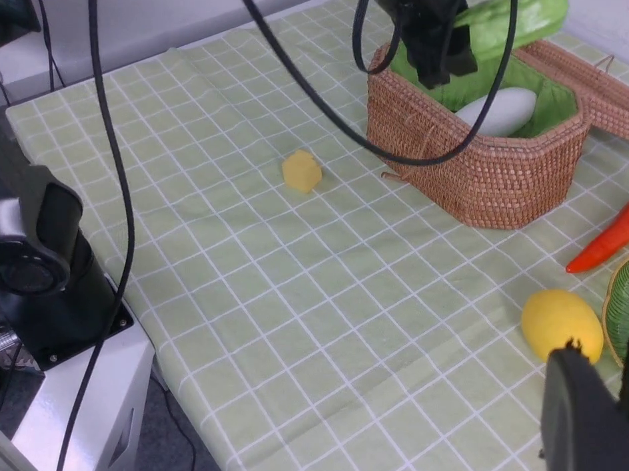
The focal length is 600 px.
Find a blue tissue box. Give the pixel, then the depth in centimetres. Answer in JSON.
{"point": null, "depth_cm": null}
Tell me which of pixel column 220, row 166 and pixel column 285, row 319 sits nearer to the lens. Answer in JSON.
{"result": "pixel column 285, row 319"}
